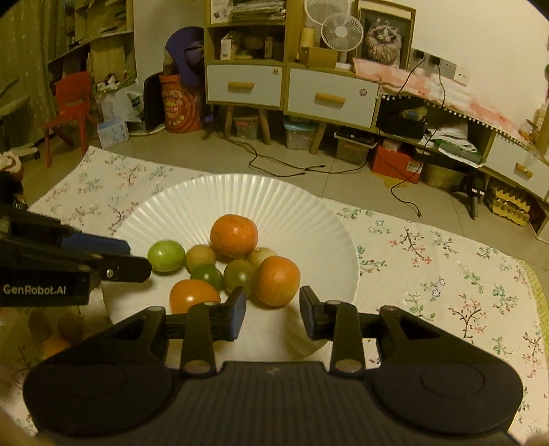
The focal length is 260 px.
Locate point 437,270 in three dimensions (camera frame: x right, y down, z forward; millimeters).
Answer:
(179, 40, 232)

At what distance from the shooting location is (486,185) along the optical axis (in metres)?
0.84

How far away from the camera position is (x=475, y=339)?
17.0cm

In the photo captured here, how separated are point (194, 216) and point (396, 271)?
0.698 ft

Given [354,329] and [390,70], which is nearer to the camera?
[354,329]

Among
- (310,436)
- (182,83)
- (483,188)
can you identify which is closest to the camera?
(310,436)

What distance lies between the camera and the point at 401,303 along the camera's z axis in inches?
8.14

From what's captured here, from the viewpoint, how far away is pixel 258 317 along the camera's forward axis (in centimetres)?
18.7

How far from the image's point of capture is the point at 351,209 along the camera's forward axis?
0.30 metres

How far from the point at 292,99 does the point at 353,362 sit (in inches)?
42.68

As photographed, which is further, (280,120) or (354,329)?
(280,120)

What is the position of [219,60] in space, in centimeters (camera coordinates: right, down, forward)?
(-23.8, -77.3, 93.6)

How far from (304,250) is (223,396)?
18.9cm

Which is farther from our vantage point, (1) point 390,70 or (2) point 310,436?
(1) point 390,70

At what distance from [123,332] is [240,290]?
7.0 centimetres

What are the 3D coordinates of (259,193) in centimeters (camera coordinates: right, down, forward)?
(-1.3, -4.2, 26.5)

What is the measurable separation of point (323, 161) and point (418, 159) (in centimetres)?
43.1

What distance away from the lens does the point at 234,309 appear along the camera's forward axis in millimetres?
108

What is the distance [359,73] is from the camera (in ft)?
2.65

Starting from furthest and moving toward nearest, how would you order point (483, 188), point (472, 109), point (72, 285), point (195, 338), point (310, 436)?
point (483, 188), point (472, 109), point (72, 285), point (195, 338), point (310, 436)

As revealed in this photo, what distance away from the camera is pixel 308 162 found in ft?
3.51

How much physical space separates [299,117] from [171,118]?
710 mm

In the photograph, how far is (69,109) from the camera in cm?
104.8
